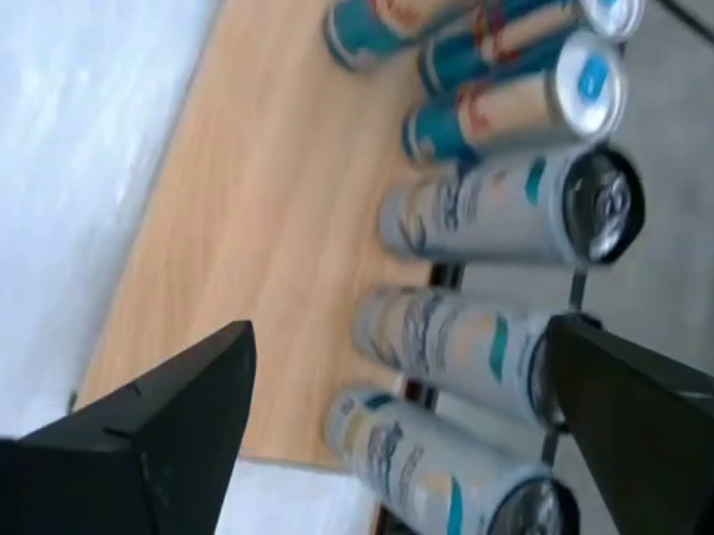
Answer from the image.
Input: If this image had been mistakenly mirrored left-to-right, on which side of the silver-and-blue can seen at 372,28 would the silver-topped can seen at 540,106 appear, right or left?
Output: left
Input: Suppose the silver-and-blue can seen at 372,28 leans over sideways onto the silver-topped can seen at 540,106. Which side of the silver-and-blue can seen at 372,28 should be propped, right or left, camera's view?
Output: right
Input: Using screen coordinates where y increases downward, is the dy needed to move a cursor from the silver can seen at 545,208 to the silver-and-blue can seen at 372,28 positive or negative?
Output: negative
